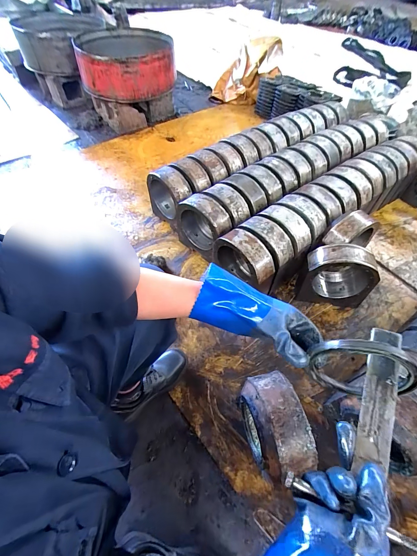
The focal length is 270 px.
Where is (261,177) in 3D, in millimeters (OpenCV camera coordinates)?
(211, -397, 1091)

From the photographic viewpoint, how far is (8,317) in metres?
0.25

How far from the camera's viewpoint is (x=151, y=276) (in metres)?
0.41

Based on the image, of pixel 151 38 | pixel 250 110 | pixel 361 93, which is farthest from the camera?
pixel 250 110

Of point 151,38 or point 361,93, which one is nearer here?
point 151,38

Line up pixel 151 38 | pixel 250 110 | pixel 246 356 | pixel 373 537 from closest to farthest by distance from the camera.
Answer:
pixel 373 537, pixel 246 356, pixel 151 38, pixel 250 110

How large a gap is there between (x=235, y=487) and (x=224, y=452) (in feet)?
0.27

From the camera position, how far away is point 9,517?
0.20 m

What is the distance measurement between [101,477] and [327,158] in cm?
136.9

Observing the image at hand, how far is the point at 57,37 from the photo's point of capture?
1.50 m

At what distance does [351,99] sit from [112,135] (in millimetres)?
1510

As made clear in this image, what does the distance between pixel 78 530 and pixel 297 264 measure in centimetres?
98.4

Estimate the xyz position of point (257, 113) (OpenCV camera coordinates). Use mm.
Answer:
(333, -1096, 1855)

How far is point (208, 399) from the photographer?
2.617ft

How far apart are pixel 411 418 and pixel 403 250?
856 mm

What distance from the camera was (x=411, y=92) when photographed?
2.08m

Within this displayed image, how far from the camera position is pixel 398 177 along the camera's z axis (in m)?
1.17

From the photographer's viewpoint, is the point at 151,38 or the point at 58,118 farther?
the point at 58,118

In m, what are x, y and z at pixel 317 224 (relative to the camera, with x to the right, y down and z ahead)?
(0.395, -0.189, 0.975)

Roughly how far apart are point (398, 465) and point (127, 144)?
1.79 meters

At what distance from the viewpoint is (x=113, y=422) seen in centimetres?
44.1

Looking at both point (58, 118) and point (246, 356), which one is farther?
point (58, 118)

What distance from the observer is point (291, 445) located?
1.742ft
